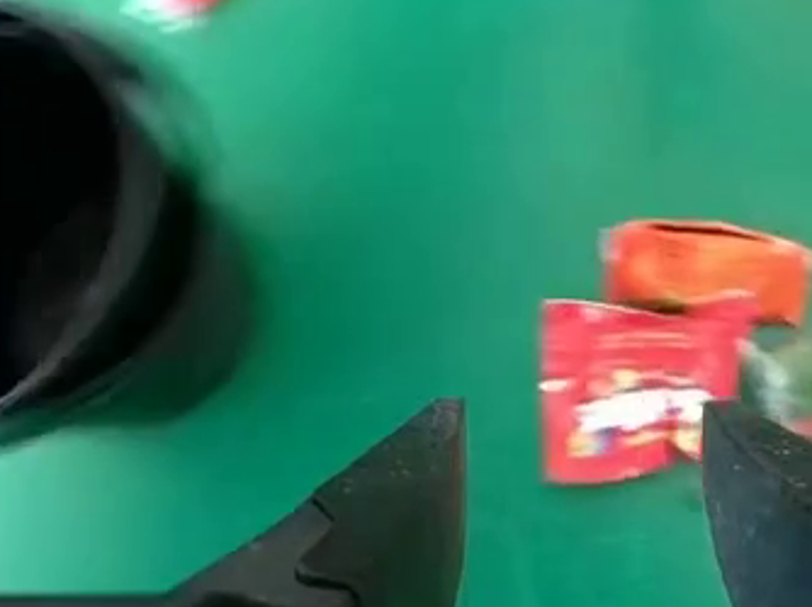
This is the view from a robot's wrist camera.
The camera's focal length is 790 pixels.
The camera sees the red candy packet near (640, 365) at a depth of 292mm.
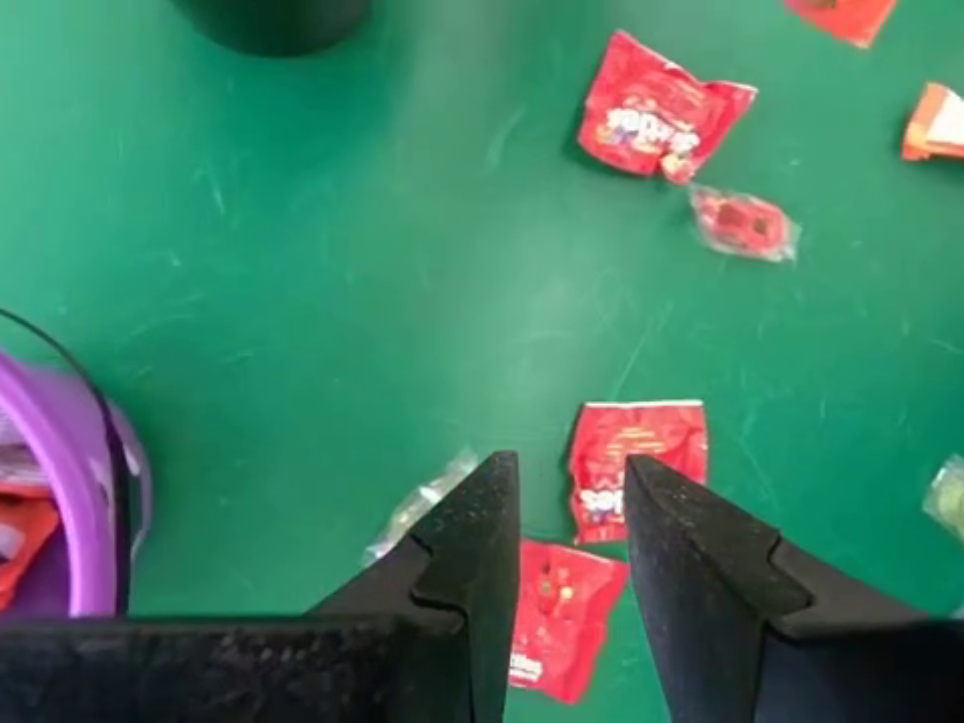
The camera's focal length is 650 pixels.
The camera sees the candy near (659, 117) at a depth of 331mm.
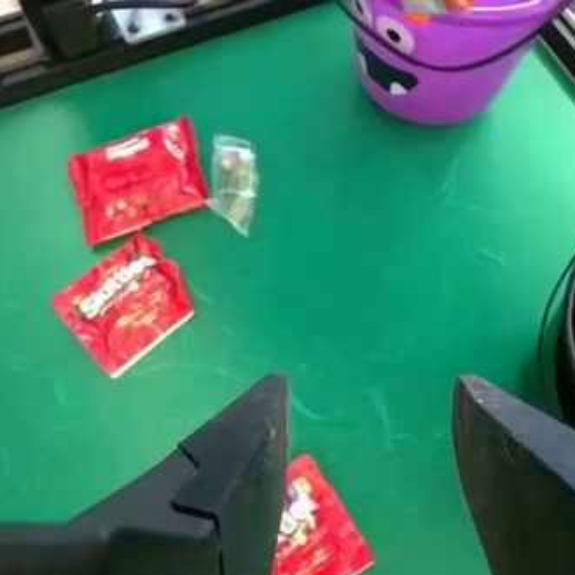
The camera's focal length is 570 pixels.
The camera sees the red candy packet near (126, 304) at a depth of 375mm.
